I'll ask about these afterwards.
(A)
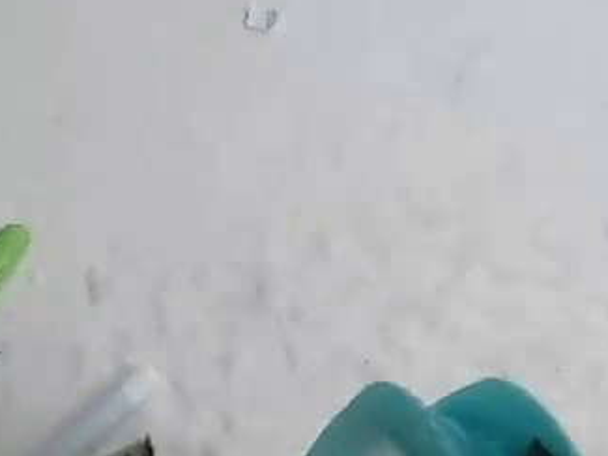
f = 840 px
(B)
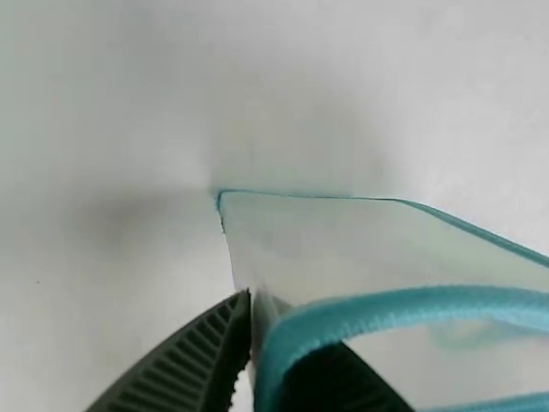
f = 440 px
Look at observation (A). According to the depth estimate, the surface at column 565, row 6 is 403 millimeters from the camera.
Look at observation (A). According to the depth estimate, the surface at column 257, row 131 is 353 millimeters from the camera.
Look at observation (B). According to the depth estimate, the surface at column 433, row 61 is 351 millimeters from the camera.
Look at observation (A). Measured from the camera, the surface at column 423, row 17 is 389 millimeters away.
